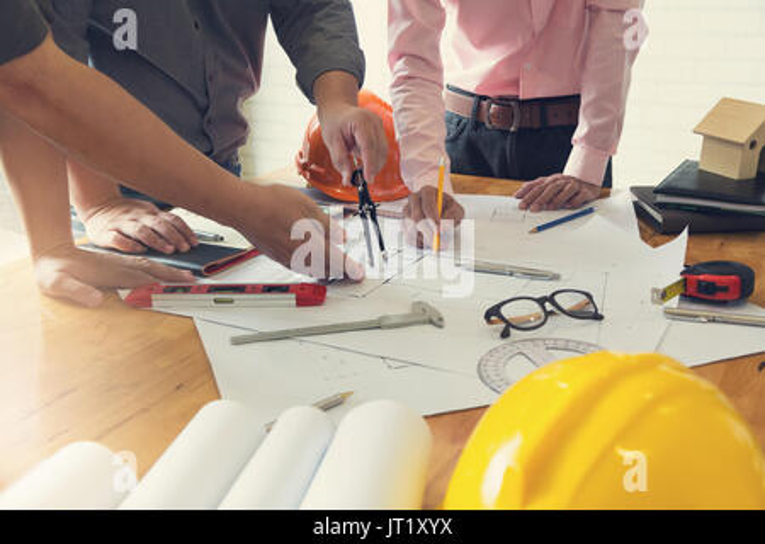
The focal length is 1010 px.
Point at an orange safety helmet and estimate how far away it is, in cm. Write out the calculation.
Pixel: (332, 179)
Edge pixels: (296, 164), (400, 155)
Apparent size = sqrt((400 - 296)^2 + (164 - 155)^2) = 104 px
Actual size: about 19.0 cm
Depth = focal length * actual size / apparent size = 1010 * 19.0 / 104 = 184.5 cm
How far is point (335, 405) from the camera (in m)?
1.098
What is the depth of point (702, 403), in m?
0.887
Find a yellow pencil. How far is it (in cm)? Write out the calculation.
Pixel: (439, 203)
Edge pixels: (436, 250), (442, 157)
Apparent size = sqrt((442 - 436)^2 + (250 - 157)^2) = 93 px
Actual size: about 14.8 cm
Depth = focal length * actual size / apparent size = 1010 * 14.8 / 93 = 160.7 cm
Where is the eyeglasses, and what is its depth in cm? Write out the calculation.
Pixel: (539, 310)
Edge pixels: (483, 317), (594, 303)
Apparent size = sqrt((594 - 483)^2 + (317 - 303)^2) = 112 px
Actual size: about 14.4 cm
Depth = focal length * actual size / apparent size = 1010 * 14.4 / 112 = 129.9 cm
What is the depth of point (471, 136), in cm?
200.6
